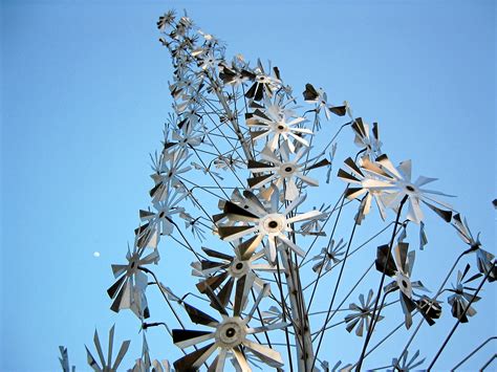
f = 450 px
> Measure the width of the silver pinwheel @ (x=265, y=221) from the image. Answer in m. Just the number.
0.47
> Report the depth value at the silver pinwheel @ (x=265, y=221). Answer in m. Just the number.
2.08
